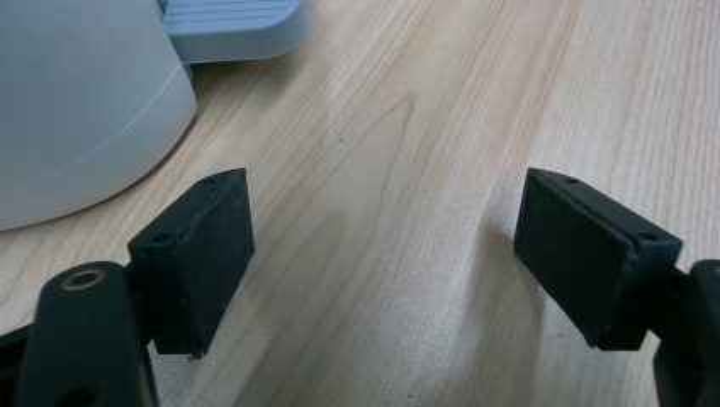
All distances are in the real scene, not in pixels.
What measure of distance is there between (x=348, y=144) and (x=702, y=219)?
108 millimetres

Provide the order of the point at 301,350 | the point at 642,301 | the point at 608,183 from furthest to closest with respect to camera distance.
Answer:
the point at 608,183 > the point at 301,350 > the point at 642,301

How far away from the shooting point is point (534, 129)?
0.397 feet

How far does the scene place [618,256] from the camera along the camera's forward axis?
0.062 metres

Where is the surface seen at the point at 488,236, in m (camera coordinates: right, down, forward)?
(0.037, 0.009, 0.105)

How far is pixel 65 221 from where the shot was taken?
106 millimetres

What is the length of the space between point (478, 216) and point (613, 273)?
0.152ft

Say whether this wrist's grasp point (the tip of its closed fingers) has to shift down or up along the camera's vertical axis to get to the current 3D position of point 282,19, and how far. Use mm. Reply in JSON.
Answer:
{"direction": "up", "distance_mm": 45}

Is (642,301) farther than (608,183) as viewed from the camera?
No

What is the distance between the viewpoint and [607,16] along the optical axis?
5.70 inches

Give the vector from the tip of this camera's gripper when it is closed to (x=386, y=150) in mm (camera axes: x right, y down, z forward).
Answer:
(4, -12, 9)

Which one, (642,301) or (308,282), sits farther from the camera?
(308,282)

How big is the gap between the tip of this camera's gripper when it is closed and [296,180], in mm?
25

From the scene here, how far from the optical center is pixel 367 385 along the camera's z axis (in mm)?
89

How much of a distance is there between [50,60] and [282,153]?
59mm

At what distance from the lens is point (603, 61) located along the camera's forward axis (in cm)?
13.5

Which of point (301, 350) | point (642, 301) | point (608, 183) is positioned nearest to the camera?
point (642, 301)

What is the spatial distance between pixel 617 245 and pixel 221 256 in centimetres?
7.5

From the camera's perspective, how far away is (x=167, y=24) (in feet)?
0.321

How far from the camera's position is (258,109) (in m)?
0.123

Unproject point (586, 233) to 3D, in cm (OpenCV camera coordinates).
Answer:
(4.3, 0.6, 6.9)

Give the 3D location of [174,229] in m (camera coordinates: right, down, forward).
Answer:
(-0.033, 0.005, 0.065)

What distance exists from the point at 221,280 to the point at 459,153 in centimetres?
7.9

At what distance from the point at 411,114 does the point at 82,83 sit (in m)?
0.089

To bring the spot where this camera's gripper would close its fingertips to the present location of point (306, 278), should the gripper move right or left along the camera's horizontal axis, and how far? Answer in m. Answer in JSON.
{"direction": "left", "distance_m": 0.019}

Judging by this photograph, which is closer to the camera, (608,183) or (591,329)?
(591,329)

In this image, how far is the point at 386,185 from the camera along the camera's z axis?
4.40 inches
